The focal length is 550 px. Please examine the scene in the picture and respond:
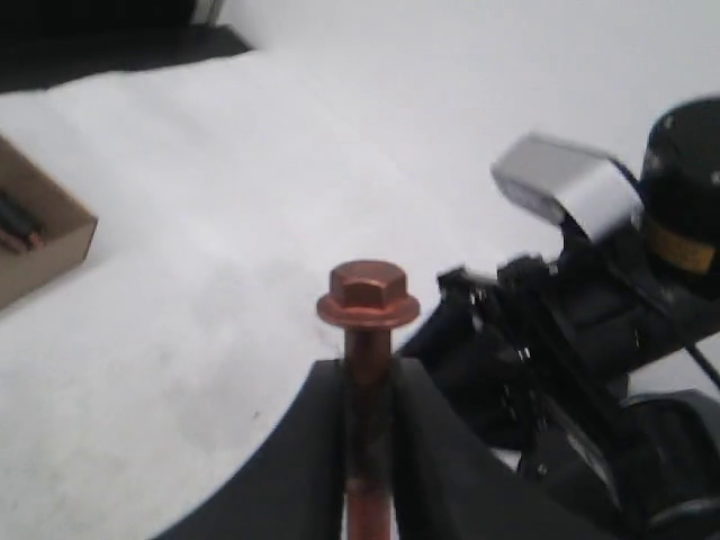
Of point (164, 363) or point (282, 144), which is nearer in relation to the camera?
point (164, 363)

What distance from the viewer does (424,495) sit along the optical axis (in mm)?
71

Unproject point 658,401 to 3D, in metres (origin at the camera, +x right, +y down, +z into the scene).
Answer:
(0.243, 0.127, 0.459)

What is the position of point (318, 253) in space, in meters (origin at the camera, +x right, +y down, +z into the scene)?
(-0.047, 0.009, 0.620)

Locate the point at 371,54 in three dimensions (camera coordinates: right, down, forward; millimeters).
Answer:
(14, -252, 732)

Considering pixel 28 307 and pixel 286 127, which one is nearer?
pixel 28 307

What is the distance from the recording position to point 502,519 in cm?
6.4

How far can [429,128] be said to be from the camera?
72.8 centimetres

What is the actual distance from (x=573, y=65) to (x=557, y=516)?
638 mm

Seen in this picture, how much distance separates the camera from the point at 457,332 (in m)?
0.278

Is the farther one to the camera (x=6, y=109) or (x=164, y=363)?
(x=6, y=109)

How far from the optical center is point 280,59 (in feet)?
2.641

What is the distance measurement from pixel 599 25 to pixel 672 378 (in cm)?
43.7

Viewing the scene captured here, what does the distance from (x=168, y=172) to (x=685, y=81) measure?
0.544 m

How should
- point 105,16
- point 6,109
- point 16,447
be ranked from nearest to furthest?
point 16,447, point 6,109, point 105,16

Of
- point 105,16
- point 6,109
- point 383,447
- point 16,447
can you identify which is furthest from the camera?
point 105,16

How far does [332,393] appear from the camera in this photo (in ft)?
0.323

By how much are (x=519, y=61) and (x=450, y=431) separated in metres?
0.632

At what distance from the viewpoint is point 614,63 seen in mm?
599

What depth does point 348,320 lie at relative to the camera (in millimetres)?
96

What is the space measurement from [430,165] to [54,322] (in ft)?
1.603

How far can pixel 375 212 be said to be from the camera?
0.734 metres

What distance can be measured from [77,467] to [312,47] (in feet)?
1.964
